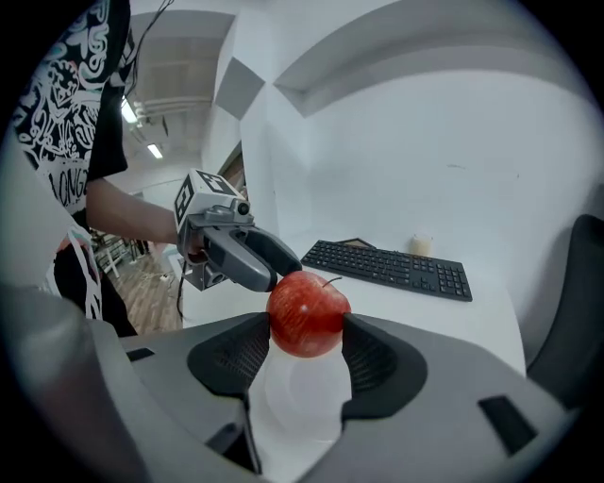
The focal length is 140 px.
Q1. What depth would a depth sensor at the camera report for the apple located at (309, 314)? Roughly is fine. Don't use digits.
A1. Ninety-five millimetres.

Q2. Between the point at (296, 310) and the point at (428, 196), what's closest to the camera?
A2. The point at (296, 310).

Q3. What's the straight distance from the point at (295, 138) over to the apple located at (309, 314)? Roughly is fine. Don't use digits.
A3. Seven hundred thirty-eight millimetres.

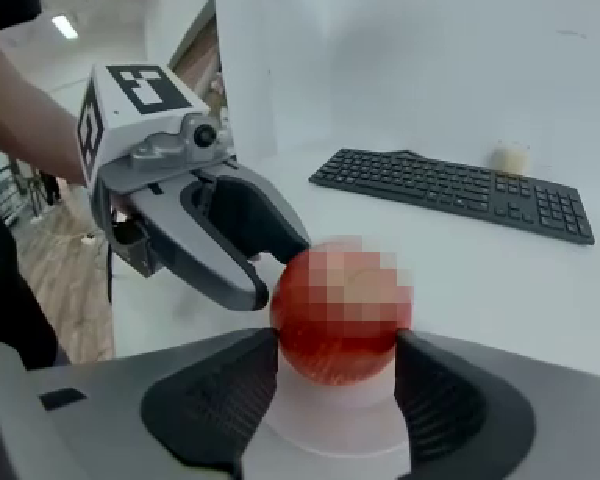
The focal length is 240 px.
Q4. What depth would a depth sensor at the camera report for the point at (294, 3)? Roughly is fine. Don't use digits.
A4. Four hundred fifty-three millimetres.

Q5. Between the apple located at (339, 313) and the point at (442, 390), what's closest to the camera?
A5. The point at (442, 390).

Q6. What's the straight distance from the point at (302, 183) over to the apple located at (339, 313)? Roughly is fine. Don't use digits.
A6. Three hundred forty-eight millimetres.

